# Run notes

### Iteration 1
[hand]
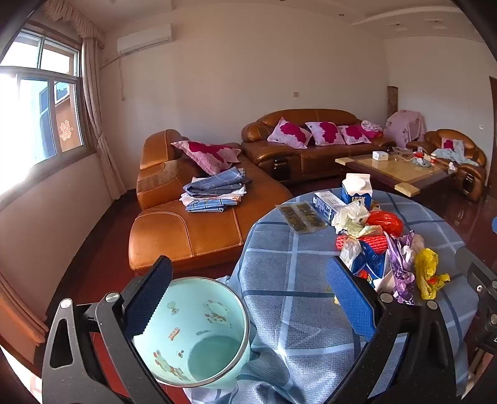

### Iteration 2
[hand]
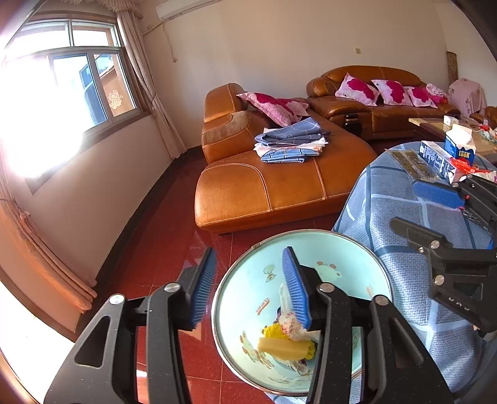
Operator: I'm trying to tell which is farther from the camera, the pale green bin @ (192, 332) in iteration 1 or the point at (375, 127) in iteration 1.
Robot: The point at (375, 127) in iteration 1.
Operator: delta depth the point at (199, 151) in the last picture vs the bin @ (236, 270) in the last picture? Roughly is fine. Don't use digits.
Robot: Two hundred forty-two centimetres.
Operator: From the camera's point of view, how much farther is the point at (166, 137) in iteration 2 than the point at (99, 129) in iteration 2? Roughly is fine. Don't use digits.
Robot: One hundred two centimetres.
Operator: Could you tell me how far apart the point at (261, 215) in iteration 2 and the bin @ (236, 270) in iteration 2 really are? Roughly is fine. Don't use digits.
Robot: Sixty centimetres.
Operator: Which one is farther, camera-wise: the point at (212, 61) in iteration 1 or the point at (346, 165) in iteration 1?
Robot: The point at (212, 61) in iteration 1.
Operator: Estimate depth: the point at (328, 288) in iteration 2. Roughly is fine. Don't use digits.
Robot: Seven centimetres.
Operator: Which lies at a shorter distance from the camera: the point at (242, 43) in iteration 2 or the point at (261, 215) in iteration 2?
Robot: The point at (261, 215) in iteration 2.
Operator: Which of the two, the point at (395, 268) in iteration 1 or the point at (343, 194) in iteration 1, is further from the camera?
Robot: The point at (343, 194) in iteration 1.
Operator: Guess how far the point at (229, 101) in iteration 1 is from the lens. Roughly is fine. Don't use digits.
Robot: Two hundred forty-two centimetres.
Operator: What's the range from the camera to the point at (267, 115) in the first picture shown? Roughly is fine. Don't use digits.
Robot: Two hundred forty-eight centimetres.
